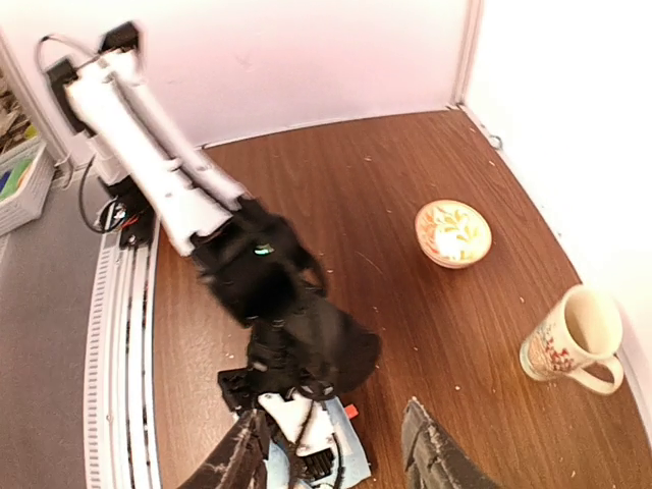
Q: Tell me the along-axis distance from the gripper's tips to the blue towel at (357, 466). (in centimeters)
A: 15.3
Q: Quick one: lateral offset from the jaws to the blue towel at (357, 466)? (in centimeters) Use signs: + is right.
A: 2.9
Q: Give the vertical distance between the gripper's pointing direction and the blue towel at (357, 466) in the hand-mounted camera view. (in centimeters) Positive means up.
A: -29.6
